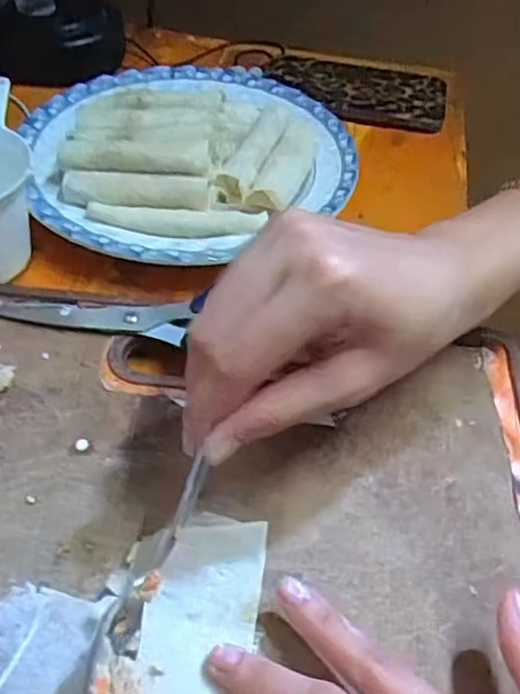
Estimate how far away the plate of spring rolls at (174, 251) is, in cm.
42.4
